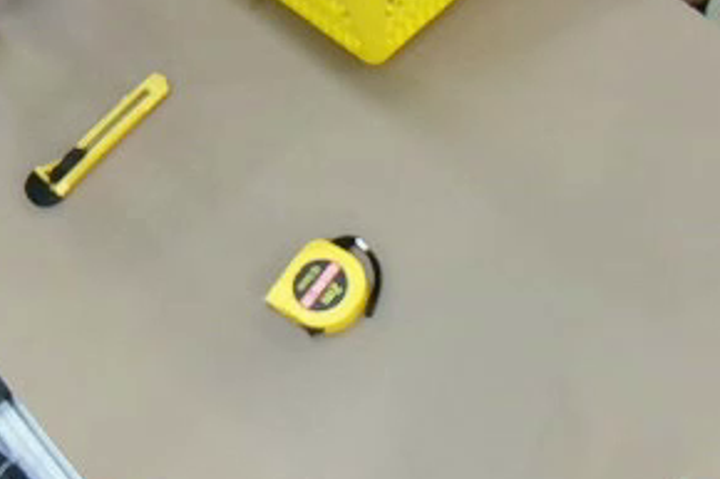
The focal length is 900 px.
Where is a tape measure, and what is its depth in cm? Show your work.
Pixel: (331, 286)
Edges: (301, 325), (366, 243)
Apparent size = sqrt((366 - 301)**2 + (325 - 243)**2) = 105 px
True size ~ 7.4 cm
Distance = focal length * true size / apparent size = 900 * 7.4 / 105 = 63.4 cm
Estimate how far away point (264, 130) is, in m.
0.688
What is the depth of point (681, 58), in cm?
68.8
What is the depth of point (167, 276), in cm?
64.5
